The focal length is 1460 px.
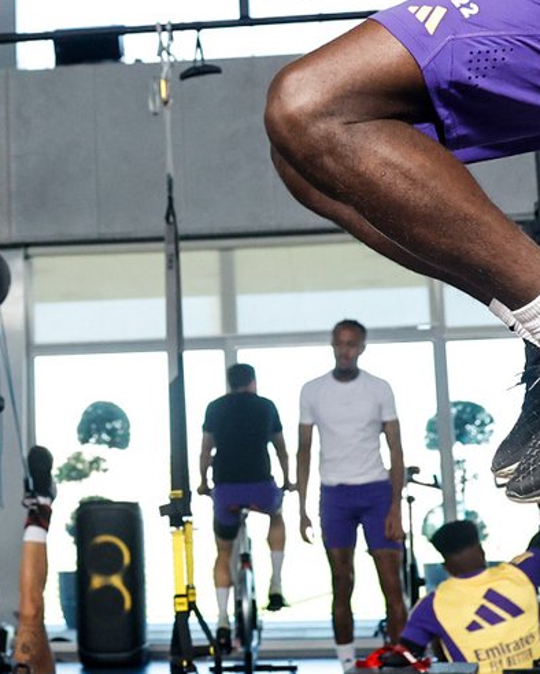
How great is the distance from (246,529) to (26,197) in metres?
2.82

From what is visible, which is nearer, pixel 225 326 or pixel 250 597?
pixel 250 597

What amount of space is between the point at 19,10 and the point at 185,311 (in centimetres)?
239

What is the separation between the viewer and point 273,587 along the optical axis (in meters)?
7.98

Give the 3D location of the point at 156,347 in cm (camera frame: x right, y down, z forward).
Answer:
(-70, 6, 927)

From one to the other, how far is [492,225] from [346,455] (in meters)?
5.34

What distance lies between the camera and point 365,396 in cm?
692

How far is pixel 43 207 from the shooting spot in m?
9.28

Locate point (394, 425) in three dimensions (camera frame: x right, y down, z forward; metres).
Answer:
(0.59, 0.42, 6.96)

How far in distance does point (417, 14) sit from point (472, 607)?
10.5ft

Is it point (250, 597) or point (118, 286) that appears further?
point (118, 286)

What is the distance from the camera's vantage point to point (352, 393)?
6.94 m

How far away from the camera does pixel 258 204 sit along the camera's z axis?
9064 mm

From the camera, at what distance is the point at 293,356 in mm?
9188

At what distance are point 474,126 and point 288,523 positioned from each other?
794 centimetres

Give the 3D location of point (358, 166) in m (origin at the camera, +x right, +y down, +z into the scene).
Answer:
(0.09, -0.18, 1.49)

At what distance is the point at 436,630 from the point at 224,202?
497cm

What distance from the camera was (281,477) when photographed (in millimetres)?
8656

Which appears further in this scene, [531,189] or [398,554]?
[531,189]

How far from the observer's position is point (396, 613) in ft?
22.3

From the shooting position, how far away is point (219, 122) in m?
9.14
